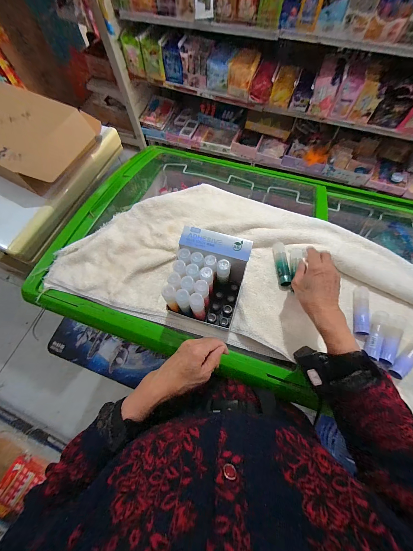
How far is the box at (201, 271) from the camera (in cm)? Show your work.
Opposite edges: (218, 232), (193, 319)
Real size ≈ 16.6 cm
Size in the image = √((218 − 193)² + (319 − 232)²) = 91 px
Focal length ≈ 210 px
Depth = focal length × real size ÷ size in the image = 210 × 16.6 ÷ 91 = 38.3 cm
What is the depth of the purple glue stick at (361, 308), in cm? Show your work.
Opposite edges: (361, 286), (361, 336)
Real size ≈ 9.9 cm
Size in the image = 336 − 286 = 50 px
Depth = focal length × real size ÷ size in the image = 210 × 9.9 ÷ 50 = 41.6 cm
